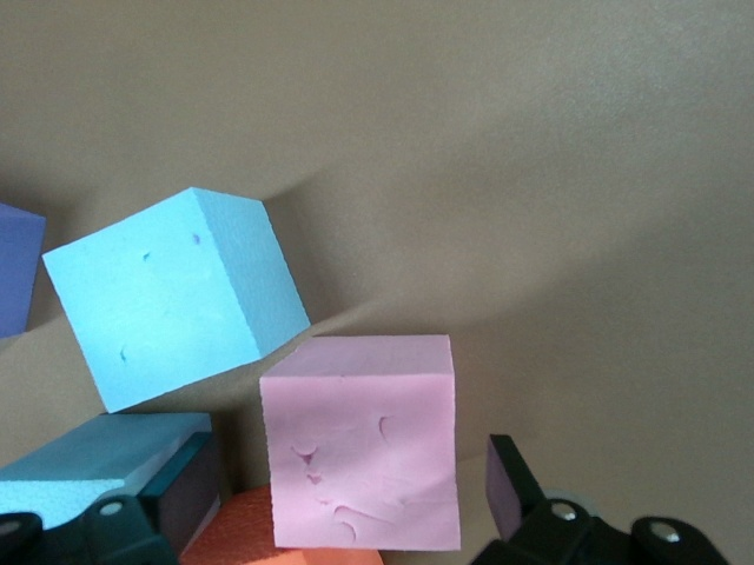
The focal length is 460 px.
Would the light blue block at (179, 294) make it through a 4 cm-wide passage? no
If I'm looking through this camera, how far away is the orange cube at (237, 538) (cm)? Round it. approximately 18 cm
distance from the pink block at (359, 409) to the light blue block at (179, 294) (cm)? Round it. approximately 7 cm
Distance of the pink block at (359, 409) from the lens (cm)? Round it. approximately 15 cm
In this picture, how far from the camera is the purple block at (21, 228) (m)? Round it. approximately 0.20 m
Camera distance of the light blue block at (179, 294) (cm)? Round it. approximately 15 cm
